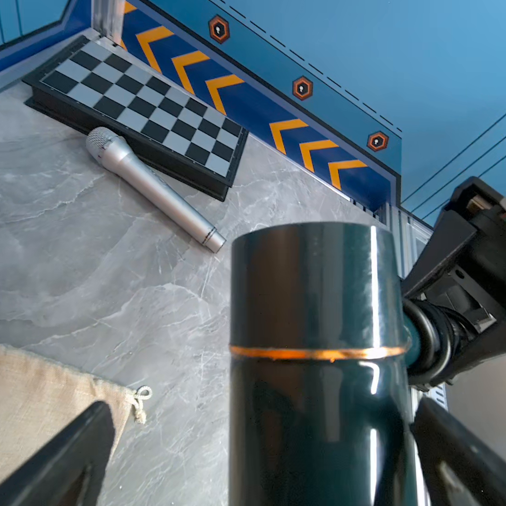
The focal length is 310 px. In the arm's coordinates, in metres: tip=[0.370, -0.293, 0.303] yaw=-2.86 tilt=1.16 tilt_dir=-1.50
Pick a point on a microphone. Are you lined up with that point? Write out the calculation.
Microphone: at (149, 186)
Spot straight below the gripper: (266, 415)
Error right in the image ≈ -0.062 m
Error up in the image ≈ 0.303 m
Image right, in the arm's axes = (cos(yaw), sin(yaw)) = (cos(-2.86), sin(-2.86)) = (-0.961, -0.278)
Image up, in the arm's axes = (-sin(yaw), cos(yaw)) = (0.278, -0.961)
Move = error right × image right + error up × image up = -0.062 × (-0.961, -0.278) + 0.303 × (0.278, -0.961) = (0.144, -0.274) m
New position = tip + move = (0.370, -0.293) + (0.144, -0.274) = (0.514, -0.567) m
Length of the move = √(0.144² + (-0.274)²) = 0.310 m
Lined up (within 0.02 m)? 0.310 ≥ 0.02, so no
